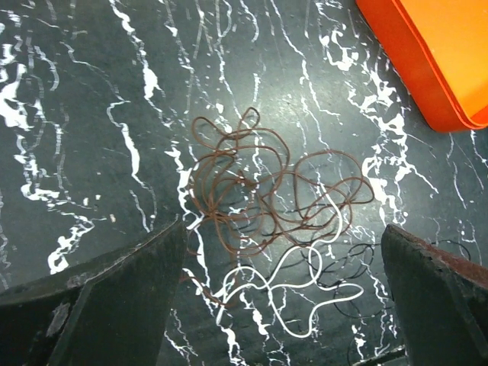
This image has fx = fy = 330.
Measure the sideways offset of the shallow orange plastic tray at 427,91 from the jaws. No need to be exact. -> right 0.14 metres
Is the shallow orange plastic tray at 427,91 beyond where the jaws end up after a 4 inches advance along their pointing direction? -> yes
